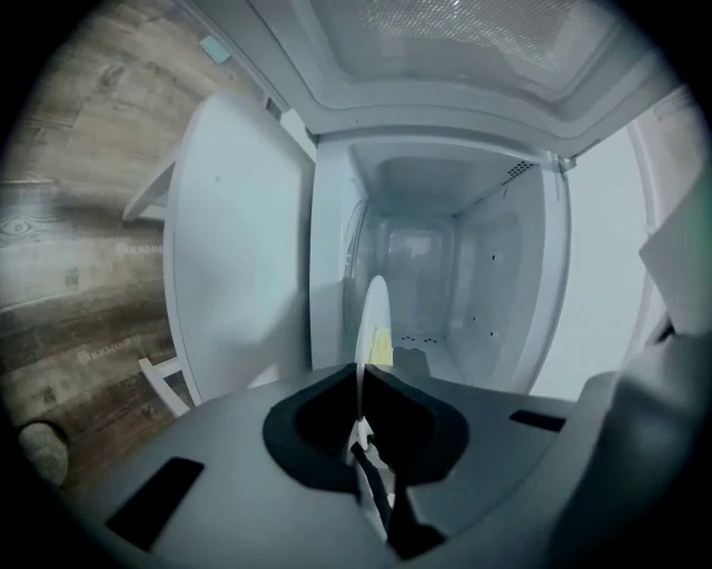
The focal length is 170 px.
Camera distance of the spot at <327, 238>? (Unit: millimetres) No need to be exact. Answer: Roughly 156 mm
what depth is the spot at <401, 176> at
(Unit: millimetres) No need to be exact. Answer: Roughly 191 mm
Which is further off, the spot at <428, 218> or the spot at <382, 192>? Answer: The spot at <428, 218>
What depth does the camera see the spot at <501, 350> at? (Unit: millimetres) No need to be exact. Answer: Roughly 167 mm
